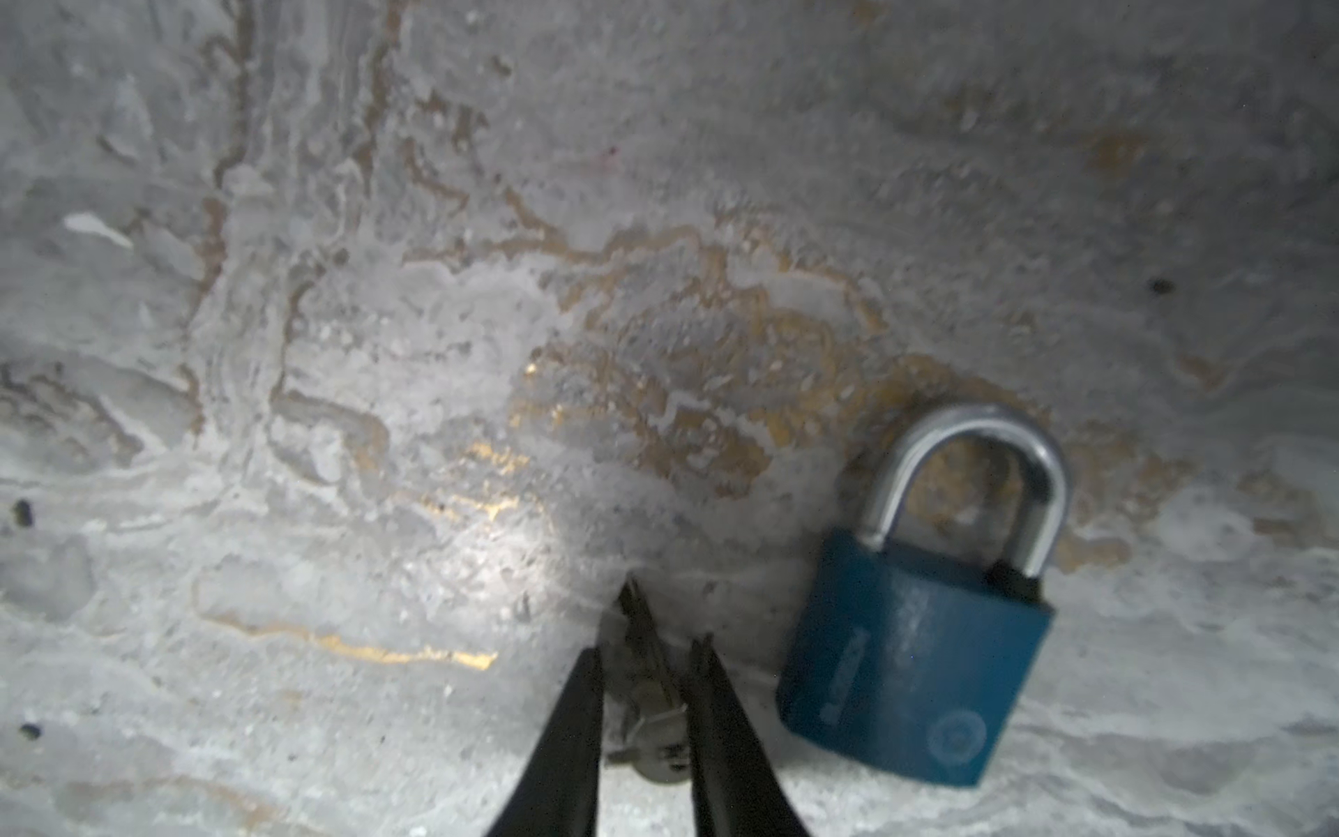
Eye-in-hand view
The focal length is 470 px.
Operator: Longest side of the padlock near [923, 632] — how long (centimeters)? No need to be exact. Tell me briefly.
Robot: 6cm.
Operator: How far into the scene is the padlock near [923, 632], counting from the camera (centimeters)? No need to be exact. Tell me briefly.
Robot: Roughly 8cm from the viewpoint.
